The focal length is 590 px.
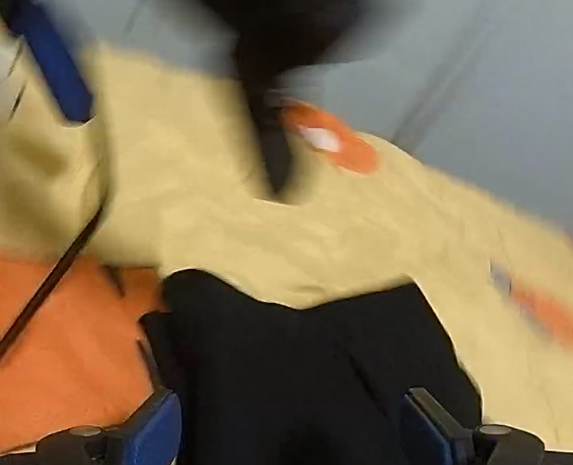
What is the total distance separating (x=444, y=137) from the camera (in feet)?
3.188

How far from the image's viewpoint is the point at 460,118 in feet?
3.133

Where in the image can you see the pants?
[300, 391]

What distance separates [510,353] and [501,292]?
0.254 feet

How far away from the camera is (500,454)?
8.4 centimetres

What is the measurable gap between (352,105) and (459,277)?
54.6 cm

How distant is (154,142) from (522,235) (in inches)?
15.36

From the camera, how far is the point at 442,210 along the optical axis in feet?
1.461

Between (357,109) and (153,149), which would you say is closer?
(153,149)

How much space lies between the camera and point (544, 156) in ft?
3.618

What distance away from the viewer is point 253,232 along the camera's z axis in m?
0.295

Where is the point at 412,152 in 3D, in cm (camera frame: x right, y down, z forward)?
(21.2, -13.7, 96.8)

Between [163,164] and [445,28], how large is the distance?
66.4cm

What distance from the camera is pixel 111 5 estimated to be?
0.648m

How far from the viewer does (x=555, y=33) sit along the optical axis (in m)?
0.908

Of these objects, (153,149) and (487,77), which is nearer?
(153,149)

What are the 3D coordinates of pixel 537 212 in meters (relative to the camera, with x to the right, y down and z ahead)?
(0.558, -0.051, 1.221)
